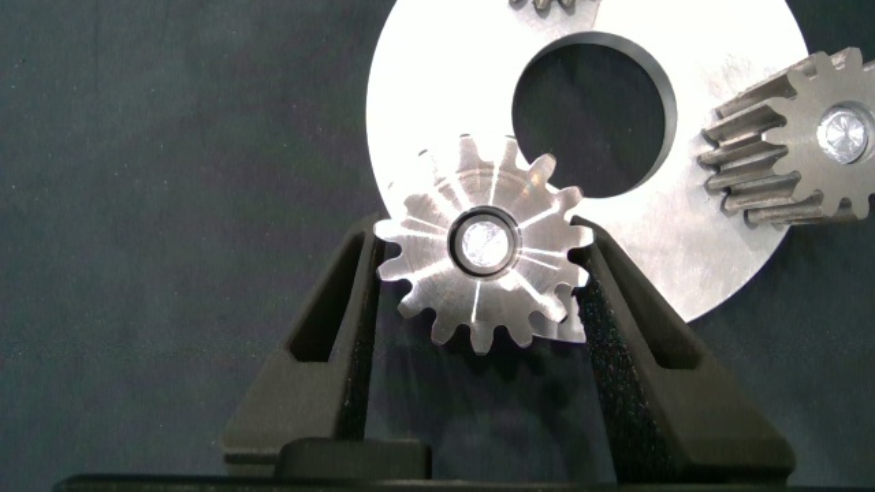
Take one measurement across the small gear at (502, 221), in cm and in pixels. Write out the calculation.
Real span ~ 4.8 cm
Edge pixels: (432, 330), (546, 155)
Span in the image = sqrt((546 - 432)**2 + (330 - 155)**2) = 209 px
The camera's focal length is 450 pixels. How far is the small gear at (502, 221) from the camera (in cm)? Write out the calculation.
Distance from the camera = focal length * real span / span in the image = 450 * 4.8 / 209 = 10.3 cm
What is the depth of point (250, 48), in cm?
13.5
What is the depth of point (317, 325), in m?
0.09
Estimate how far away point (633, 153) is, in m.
0.14
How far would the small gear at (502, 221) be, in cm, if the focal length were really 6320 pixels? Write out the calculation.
Distance from the camera = focal length * real span / span in the image = 6320 * 4.8 / 209 = 145.1 cm
